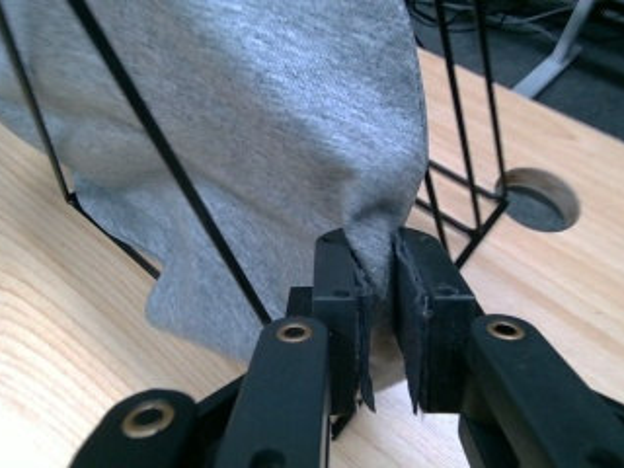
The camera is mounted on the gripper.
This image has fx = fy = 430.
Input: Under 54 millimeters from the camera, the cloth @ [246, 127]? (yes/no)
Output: No.
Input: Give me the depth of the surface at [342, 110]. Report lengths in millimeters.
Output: About 94 millimeters.
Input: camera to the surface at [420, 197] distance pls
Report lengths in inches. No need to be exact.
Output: About 10 inches.
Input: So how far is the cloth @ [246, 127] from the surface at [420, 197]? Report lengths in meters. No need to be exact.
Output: About 0.14 meters.
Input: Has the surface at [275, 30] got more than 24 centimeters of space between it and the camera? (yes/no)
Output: No.
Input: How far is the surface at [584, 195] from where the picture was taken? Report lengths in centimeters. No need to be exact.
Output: About 24 centimeters.
